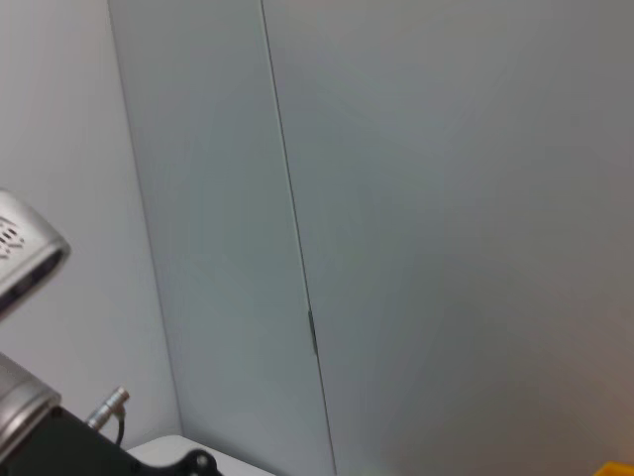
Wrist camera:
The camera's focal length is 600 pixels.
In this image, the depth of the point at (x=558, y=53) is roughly 39 cm.
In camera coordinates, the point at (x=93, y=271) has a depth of 88 cm.
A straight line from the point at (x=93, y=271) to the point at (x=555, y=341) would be 67 cm long.
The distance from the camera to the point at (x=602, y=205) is 39 cm.
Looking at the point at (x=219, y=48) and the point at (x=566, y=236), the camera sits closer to the point at (x=566, y=236).
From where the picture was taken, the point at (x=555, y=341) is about 43 cm away.
